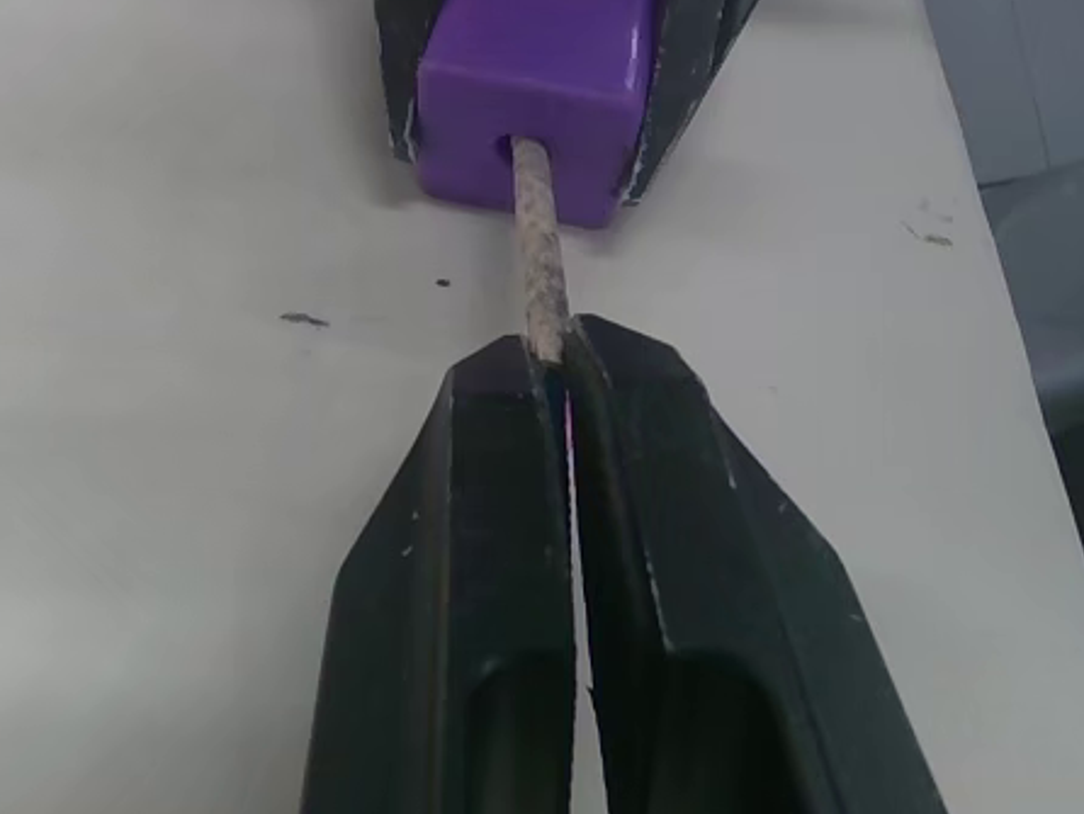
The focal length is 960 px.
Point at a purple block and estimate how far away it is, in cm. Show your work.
Pixel: (540, 47)
Endpoints: (425, 53), (644, 96)
Apparent span = √((644 - 425)² + (96 - 53)²) = 223 px
Real span ≈ 2.9 cm
Depth = focal length × real span / apparent span = 960 × 2.9 / 223 = 12.5 cm
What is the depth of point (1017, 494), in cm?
13.0
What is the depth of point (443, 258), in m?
0.140
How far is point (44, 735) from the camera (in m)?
0.101
